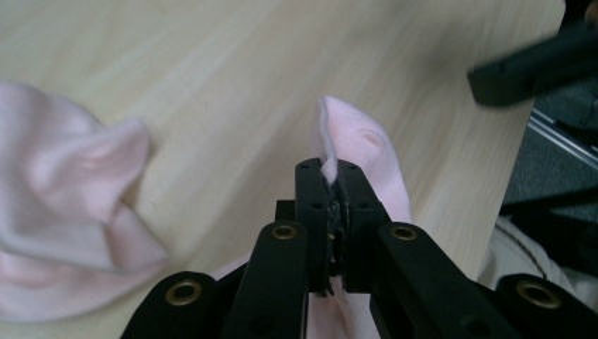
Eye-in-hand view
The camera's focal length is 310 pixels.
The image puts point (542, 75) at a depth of 11.1 cm.
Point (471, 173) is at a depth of 18.9 cm.
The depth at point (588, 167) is 103.3 cm.
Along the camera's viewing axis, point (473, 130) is 20.1 cm out.
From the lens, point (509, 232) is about 21.8 cm away.
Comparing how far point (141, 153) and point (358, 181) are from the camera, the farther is point (141, 153).
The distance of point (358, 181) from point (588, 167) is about 135.0 cm.
